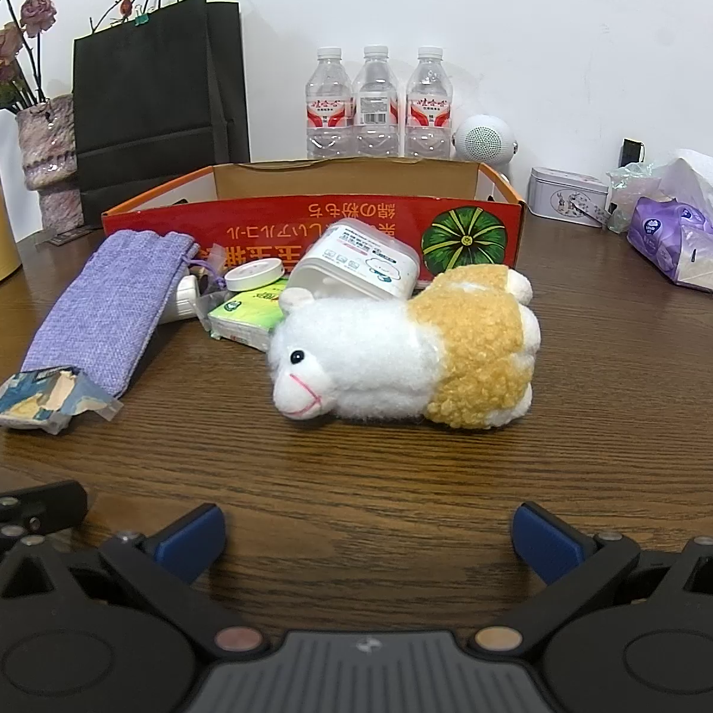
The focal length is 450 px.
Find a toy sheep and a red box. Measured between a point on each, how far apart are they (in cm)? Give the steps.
Toy sheep: at (406, 348), depth ≈ 17.0 cm
Red box: at (311, 226), depth ≈ 29.1 cm
Offset in the image plane ≈ 11.6 cm
Depth offset = 29.1 - 17.0 = 12.1 cm
Distance = √(offset in the image plane² + depth offset²) = √(11.6² + 12.1²) = 16.8 cm
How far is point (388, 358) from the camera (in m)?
0.172
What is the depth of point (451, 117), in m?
0.524
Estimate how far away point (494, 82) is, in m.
0.483
